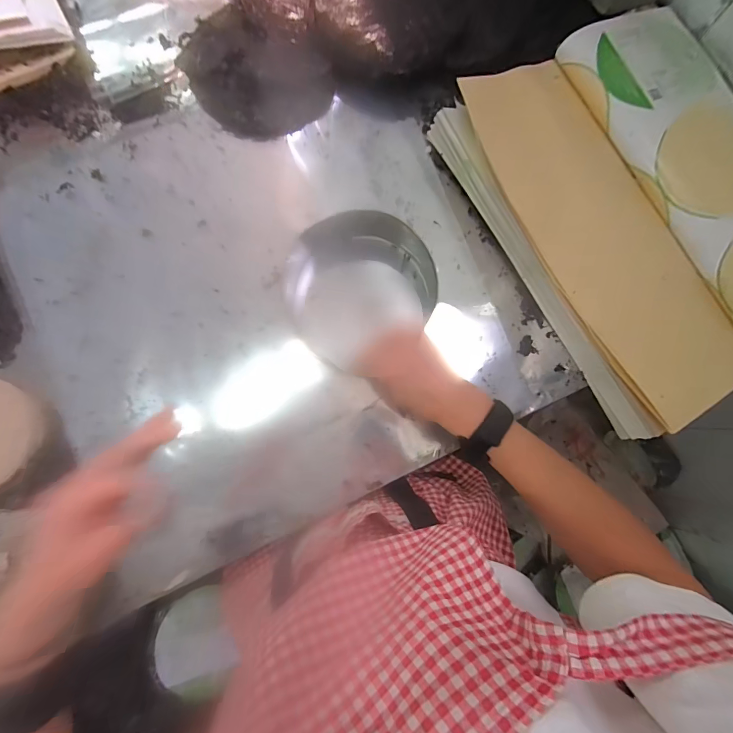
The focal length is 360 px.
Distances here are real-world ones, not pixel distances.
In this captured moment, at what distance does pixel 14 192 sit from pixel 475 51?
2.141ft

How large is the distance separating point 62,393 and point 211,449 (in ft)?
0.656

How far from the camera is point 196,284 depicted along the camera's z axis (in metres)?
0.479

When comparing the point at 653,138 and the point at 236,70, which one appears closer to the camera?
the point at 653,138

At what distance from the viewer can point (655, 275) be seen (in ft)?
1.478

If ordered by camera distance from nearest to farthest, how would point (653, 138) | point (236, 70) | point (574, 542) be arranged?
point (574, 542), point (653, 138), point (236, 70)

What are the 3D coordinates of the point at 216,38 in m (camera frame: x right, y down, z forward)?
(-0.203, -0.442, 0.503)

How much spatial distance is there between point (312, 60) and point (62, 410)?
565 mm

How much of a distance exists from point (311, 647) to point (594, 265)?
513 mm

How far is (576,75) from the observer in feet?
1.605

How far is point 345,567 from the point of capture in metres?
0.269

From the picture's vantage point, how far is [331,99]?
51.5 cm

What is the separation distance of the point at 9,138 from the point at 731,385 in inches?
39.23

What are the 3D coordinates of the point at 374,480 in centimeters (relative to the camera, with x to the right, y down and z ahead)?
(1.0, 14.7, 45.3)

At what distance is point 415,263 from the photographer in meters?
0.478

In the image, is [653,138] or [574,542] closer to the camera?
[574,542]

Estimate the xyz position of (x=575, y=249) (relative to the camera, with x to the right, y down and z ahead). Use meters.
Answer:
(0.269, -0.149, 0.467)

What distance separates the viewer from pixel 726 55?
1.609ft

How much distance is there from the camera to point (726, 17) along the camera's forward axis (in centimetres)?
47.5

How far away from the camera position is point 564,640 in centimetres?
18.7

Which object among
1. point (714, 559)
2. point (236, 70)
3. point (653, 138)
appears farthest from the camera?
point (714, 559)

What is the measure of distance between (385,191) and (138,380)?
1.348 feet
